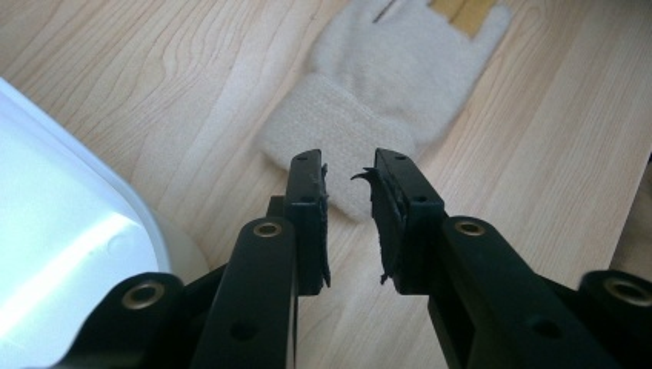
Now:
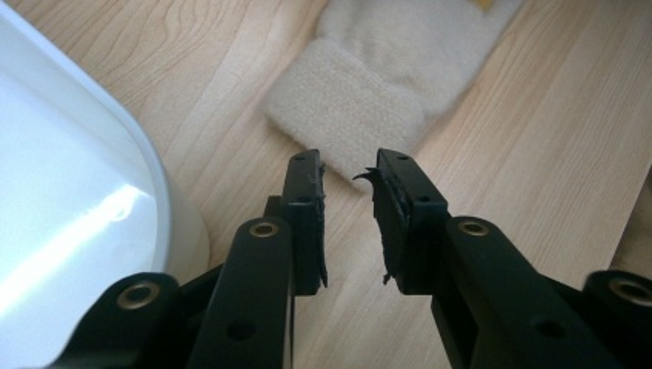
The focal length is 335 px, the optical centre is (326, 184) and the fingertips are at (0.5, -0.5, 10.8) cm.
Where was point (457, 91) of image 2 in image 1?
[447, 119]
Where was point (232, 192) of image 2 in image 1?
[232, 226]
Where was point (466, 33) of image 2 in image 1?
[454, 60]
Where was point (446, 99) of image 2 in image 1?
[436, 127]
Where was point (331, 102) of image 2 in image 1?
[324, 136]
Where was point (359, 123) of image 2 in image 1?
[352, 156]
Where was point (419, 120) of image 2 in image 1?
[410, 150]
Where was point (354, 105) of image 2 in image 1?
[347, 138]
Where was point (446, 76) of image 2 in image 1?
[436, 105]
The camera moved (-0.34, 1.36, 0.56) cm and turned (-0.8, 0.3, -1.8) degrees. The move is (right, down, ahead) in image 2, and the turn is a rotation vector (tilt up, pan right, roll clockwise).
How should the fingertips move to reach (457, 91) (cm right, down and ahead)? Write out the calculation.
In image 1: (447, 119)
Lens distortion: small
Without the rotation = (447, 119) rotated by (0.8, -0.3, 1.8) degrees = (447, 118)
Disparity in y = 118 − 91 = 27 px
Pixels from centre = 118 − 184 = -66 px
Depth = (focal length × move down − pixels from centre × move ahead) ÷ disparity = (335 × 1.36 − (-66) × 0.56) ÷ 27 = (455.6 − (-36.96)) ÷ 27 = 492.56 ÷ 27 = 18.2 cm
Right of the camera = (x − centre x) × depth ÷ focal length = (457 − 326) × 18.2 ÷ 335 = 7.1 cm
Down from the camera = (y − centre y) × depth ÷ focal length = (91 − 184) × 18.2 ÷ 335 = -5.1 cm
From the fingertips = (right, down, depth) − fingertips = (7.1, -5.1, 18.2) − (0.5, -0.5, 10.8) = (6.6, -4.6, 7.4) cm
Would closing now pinch that exact spot? no
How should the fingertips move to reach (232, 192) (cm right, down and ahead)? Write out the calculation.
In image 1: (232, 226)
Lens distortion: small
Without the rotation = (232, 226) rotated by (0.8, -0.3, 1.8) degrees = (229, 218)
Disparity in y = 218 − 192 = 26 px
Pixels from centre = 218 − 184 = 34 px
Depth = (focal length × move down − pixels from centre × move ahead) ÷ disparity = (335 × 1.36 − 34 × 0.56) ÷ 26 = (455.6 − 19.04) ÷ 26 = 436.56 ÷ 26 = 16.8 cm
Right of the camera = (x − centre x) × depth ÷ focal length = (232 − 326) × 16.8 ÷ 335 = -4.7 cm
Down from the camera = (y − centre y) × depth ÷ focal length = (192 − 184) × 16.8 ÷ 335 = 0.4 cm
From the fingertips = (right, down, depth) − fingertips = (-4.7, 0.4, 16.8) − (0.5, -0.5, 10.8) = (-5.2, 0.9, 6.0) cm
Would closing now pinch that exact spot? no
